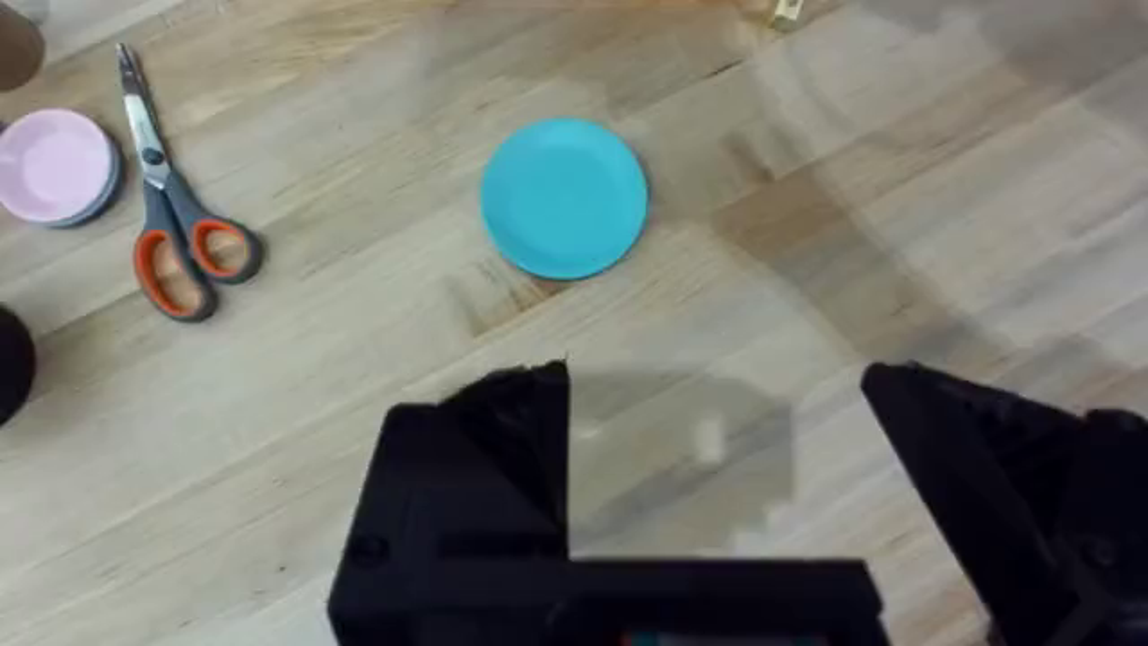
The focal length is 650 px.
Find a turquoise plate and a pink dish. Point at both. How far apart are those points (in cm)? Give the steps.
Turquoise plate: at (565, 198), depth ≈ 45.5 cm
Pink dish: at (52, 165), depth ≈ 44.8 cm
Gap in the image plane ≈ 35.3 cm
Depth gap = 45.5 - 44.8 = 0.7 cm
Distance = √(gap in the image plane² + depth gap²) = √(35.3² + 0.7²) = 35.3 cm
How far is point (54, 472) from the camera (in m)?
0.43
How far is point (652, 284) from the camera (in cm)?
45.1
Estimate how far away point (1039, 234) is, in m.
0.46
